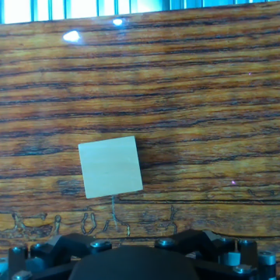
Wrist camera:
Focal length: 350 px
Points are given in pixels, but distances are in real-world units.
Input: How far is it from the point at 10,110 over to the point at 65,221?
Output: The point at 10,110 and the point at 65,221 are 5.8 in apart.
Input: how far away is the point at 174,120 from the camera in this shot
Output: The point at 174,120 is at a depth of 16.6 in.
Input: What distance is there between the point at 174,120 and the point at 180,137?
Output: The distance from the point at 174,120 to the point at 180,137 is 0.9 in.
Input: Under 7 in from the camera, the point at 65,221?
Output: no
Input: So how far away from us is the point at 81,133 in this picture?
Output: The depth of the point at 81,133 is 16.6 in.
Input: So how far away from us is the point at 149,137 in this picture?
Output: The range from the camera to the point at 149,137 is 16.6 in.
